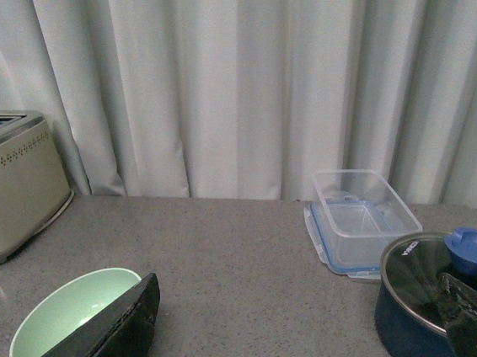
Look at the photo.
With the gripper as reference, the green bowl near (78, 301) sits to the left.
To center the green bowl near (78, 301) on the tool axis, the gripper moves 9.2 inches left and 9.2 inches down.
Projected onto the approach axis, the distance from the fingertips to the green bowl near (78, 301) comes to 8.5 inches.
